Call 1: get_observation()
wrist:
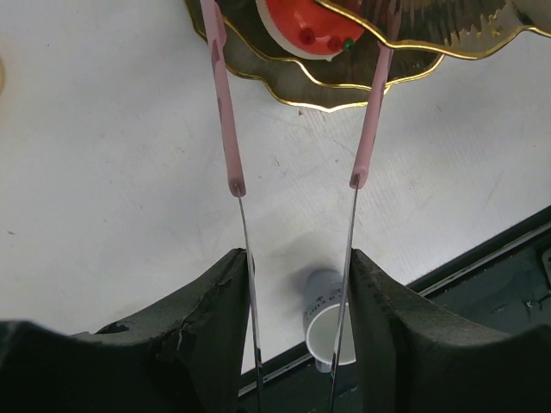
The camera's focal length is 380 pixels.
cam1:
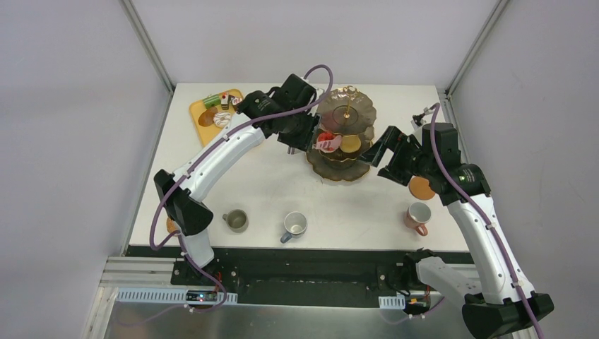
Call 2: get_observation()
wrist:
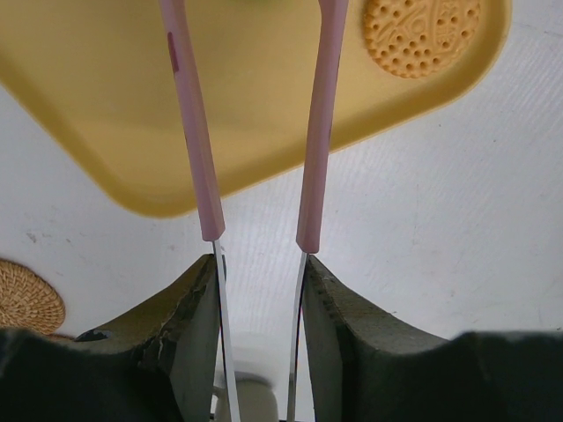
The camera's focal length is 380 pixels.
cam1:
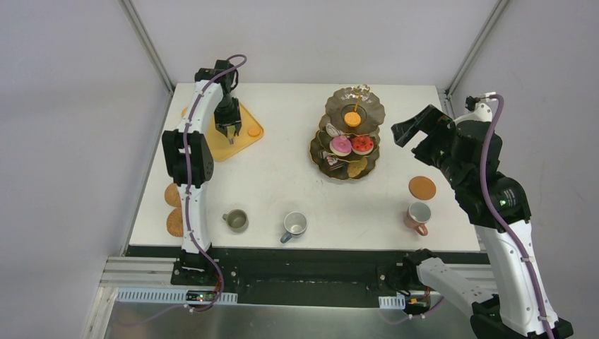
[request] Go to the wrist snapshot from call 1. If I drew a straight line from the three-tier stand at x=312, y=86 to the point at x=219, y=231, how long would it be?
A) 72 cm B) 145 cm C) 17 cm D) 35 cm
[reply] C) 17 cm
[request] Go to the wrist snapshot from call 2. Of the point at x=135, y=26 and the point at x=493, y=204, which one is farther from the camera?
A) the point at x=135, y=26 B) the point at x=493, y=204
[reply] B) the point at x=493, y=204
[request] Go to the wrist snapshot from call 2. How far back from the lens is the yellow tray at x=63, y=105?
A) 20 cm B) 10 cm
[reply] A) 20 cm
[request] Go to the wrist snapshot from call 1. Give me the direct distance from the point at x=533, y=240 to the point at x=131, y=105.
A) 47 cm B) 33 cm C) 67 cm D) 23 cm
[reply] A) 47 cm
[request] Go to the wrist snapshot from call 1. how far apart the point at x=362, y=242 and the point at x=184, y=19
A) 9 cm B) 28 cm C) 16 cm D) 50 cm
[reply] B) 28 cm
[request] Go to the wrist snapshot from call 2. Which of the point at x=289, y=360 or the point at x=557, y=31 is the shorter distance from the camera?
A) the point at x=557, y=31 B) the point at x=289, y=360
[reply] A) the point at x=557, y=31
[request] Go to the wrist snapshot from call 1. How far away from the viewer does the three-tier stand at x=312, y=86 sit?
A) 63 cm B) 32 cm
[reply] B) 32 cm
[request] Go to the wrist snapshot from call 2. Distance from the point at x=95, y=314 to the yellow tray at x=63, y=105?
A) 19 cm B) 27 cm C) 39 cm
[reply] A) 19 cm
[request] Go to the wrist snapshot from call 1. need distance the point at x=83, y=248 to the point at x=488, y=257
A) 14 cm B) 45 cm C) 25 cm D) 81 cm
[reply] B) 45 cm
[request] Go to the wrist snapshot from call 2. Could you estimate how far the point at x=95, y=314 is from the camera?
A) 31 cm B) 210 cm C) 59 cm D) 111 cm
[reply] A) 31 cm
